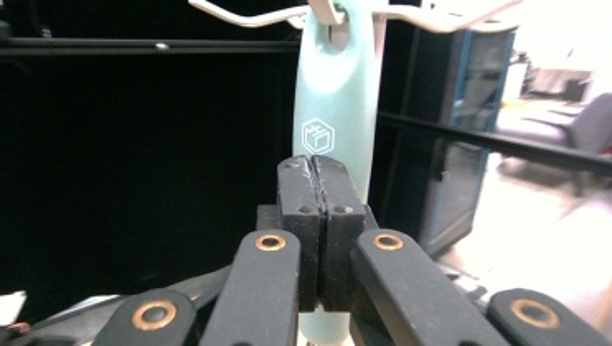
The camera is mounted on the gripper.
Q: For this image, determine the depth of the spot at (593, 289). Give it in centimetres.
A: 173.5
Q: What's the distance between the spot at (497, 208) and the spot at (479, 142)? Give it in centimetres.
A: 172.7
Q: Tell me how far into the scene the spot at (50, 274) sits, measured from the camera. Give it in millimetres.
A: 1115
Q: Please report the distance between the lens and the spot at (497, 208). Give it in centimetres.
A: 254.0
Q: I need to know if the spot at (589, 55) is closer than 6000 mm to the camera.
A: yes
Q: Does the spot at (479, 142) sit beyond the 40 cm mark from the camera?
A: yes
